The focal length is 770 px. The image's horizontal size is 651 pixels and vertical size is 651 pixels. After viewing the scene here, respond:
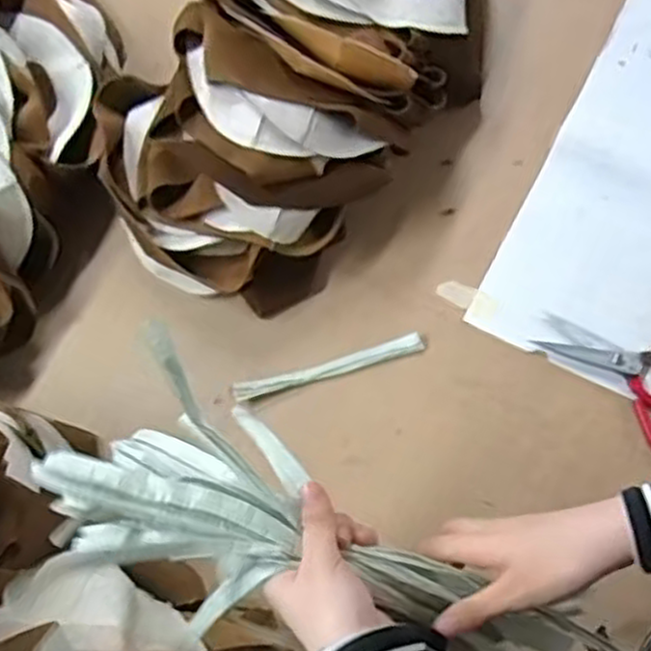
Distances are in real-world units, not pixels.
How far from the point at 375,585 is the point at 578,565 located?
12.1cm

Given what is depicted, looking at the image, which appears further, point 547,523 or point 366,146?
point 366,146

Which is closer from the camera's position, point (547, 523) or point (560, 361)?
point (547, 523)

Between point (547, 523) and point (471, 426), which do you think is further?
point (471, 426)

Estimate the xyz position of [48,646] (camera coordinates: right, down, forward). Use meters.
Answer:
(-0.163, 0.191, 0.449)

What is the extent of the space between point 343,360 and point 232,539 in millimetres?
329

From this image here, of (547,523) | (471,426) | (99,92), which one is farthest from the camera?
(99,92)

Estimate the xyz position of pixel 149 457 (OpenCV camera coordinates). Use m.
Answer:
(-0.110, 0.087, 0.499)

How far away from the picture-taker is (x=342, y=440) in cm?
71.0

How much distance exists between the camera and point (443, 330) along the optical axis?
0.740 m

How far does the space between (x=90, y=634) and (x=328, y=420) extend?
280 millimetres

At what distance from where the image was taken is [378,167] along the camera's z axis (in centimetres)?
71.4

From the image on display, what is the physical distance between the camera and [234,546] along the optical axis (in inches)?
16.87

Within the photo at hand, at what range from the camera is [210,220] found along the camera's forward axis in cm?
72.3

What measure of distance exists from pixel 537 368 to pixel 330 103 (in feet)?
0.965

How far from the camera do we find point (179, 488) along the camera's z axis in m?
0.434

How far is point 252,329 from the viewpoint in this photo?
2.530ft

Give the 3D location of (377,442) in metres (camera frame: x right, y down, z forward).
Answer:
(0.049, 0.110, 0.709)

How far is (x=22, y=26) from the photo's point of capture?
81.2cm

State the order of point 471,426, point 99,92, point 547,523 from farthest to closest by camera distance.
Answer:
point 99,92
point 471,426
point 547,523

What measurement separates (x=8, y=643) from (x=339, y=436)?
32.7 centimetres

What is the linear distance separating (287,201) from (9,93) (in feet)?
0.865

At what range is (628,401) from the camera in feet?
2.258
